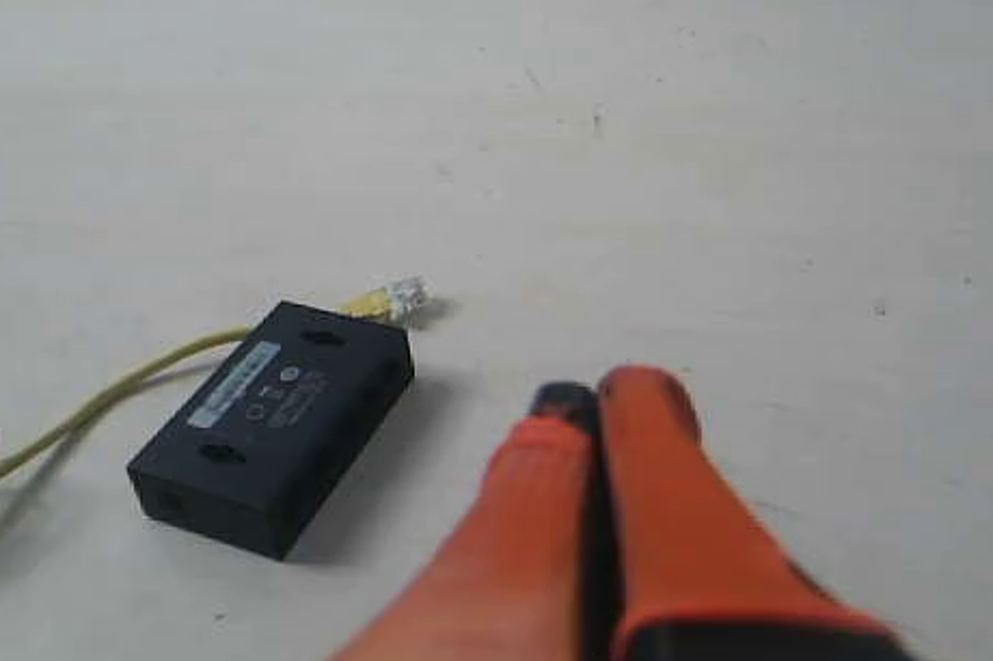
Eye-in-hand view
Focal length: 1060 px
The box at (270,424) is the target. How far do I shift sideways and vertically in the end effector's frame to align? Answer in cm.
The sideways and vertical offset from the gripper's axis to the box at (270,424) is 10.2 cm left and 12.1 cm down.

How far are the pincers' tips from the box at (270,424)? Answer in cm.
The separation between the fingertips and the box at (270,424) measures 25.1 cm.

